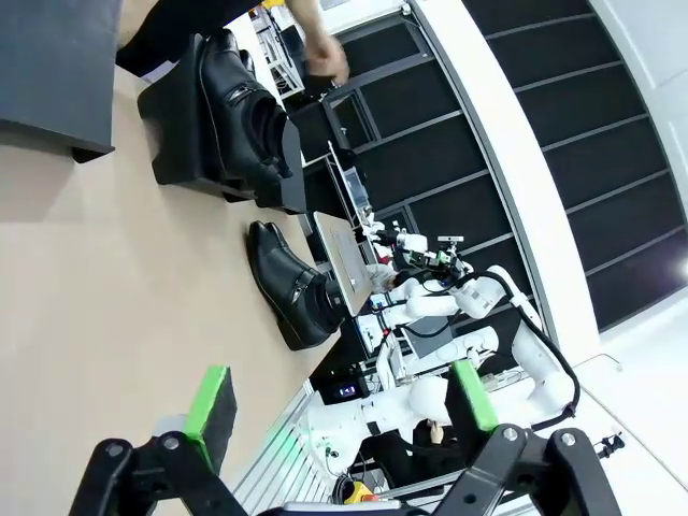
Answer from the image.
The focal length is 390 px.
range to point <145, 229>: 0.44 m
range to point <347, 253>: 2.58 m
range to point <138, 152>: 0.48 m
range to point <77, 39>: 0.26 m
range to point <556, 113>: 4.08 m
range to point <516, 203>: 4.22 m
